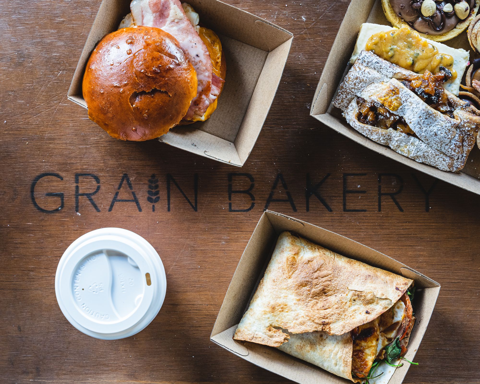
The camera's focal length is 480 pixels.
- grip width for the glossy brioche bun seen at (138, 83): 9.4 centimetres.
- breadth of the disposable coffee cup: 9.5 centimetres.
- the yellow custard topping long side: 8.3 centimetres.
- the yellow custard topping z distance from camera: 43.1 centimetres.
